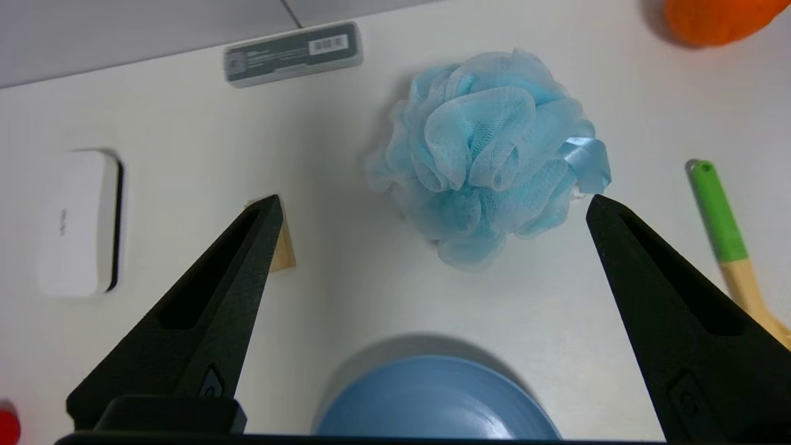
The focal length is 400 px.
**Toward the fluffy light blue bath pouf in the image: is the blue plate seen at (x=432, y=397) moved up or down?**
up

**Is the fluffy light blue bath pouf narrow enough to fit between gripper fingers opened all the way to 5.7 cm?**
nope

